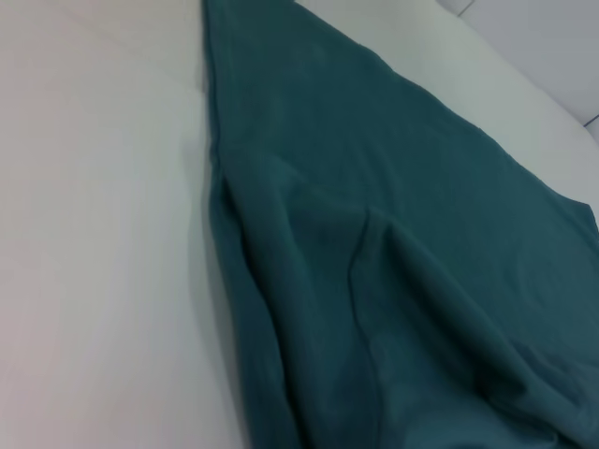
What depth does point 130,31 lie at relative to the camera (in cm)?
29.5

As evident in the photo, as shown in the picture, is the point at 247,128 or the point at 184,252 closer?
the point at 184,252

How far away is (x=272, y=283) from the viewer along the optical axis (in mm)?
232

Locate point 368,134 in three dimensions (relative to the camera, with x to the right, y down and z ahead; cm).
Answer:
(5.4, -6.8, 41.3)

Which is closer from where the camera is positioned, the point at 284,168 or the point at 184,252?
the point at 184,252

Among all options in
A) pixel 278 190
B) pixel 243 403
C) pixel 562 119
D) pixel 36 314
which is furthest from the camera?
pixel 562 119

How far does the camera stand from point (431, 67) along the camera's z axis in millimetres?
624

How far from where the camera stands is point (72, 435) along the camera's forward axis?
0.162 m

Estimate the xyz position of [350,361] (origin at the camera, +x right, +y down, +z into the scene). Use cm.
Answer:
(2.5, 5.8, 25.0)

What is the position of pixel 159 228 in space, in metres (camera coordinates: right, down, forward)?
(-0.054, 0.000, 0.229)

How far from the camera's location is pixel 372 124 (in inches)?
16.83

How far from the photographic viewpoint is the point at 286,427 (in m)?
0.200

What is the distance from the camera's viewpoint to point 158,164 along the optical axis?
251 millimetres

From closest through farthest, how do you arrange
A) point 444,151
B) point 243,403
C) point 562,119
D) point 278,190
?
point 243,403, point 278,190, point 444,151, point 562,119

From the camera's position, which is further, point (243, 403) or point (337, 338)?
point (337, 338)

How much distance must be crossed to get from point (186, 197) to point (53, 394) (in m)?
0.107

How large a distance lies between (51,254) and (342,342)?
0.127 metres

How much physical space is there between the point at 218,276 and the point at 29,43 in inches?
4.98

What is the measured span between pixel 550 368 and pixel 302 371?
234 mm

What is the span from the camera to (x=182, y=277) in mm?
221

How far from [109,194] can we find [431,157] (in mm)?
311

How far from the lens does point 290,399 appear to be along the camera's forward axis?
0.211 m

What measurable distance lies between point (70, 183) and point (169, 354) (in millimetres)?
74
